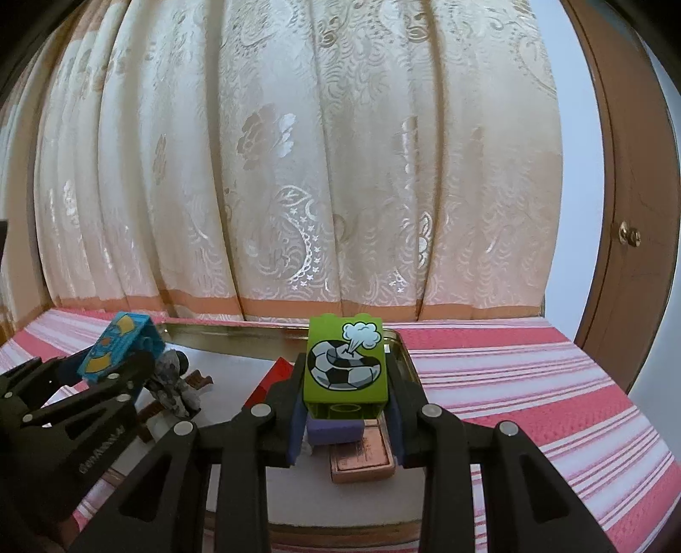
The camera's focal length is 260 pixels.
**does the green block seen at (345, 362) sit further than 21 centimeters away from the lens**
No

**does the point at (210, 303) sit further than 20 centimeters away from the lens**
Yes

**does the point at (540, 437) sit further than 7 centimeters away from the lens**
Yes

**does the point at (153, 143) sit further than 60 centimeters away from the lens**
No

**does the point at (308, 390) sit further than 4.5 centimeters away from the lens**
Yes

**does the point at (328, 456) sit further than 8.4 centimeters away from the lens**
Yes

